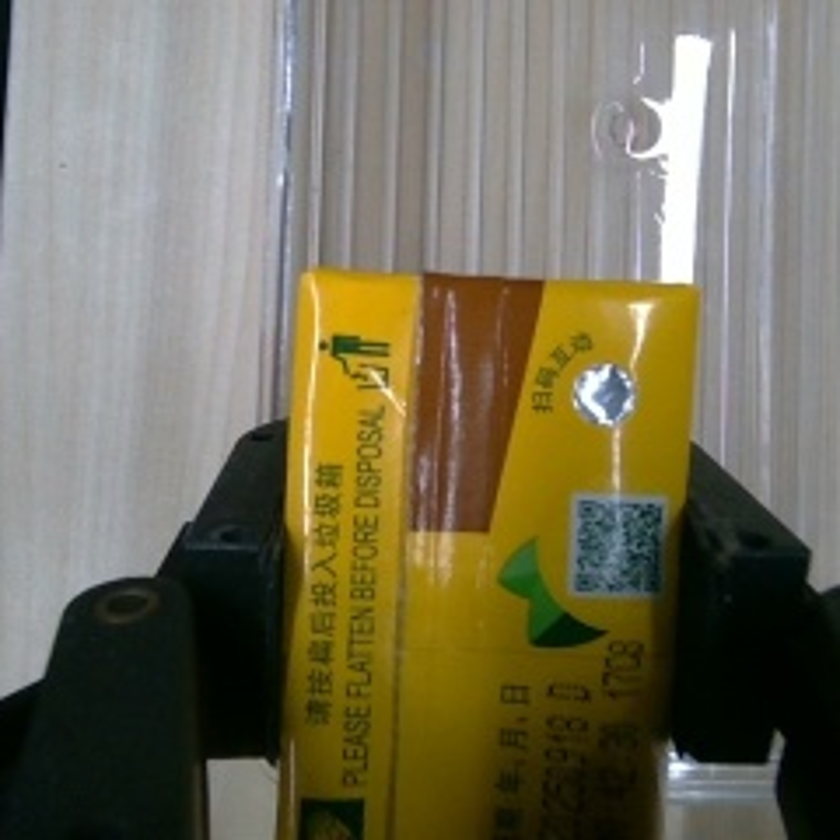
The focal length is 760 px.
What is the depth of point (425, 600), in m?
0.08
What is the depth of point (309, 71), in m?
0.18
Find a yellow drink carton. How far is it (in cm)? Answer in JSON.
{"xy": [495, 561], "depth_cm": 7.6}
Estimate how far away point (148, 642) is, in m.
0.06
